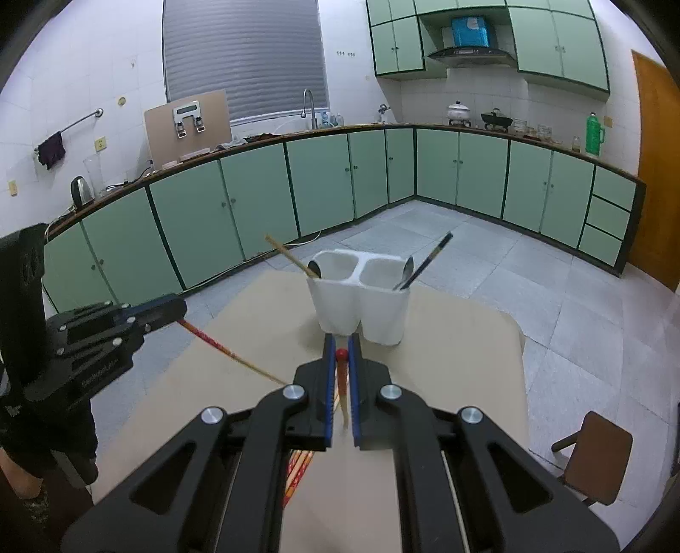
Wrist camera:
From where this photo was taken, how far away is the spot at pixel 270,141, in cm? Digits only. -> 138.7
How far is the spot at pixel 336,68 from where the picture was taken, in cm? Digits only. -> 189.7
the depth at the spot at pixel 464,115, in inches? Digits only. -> 72.5
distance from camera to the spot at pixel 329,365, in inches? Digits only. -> 3.8
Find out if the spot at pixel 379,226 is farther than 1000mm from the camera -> yes
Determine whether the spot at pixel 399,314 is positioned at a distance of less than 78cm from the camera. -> yes
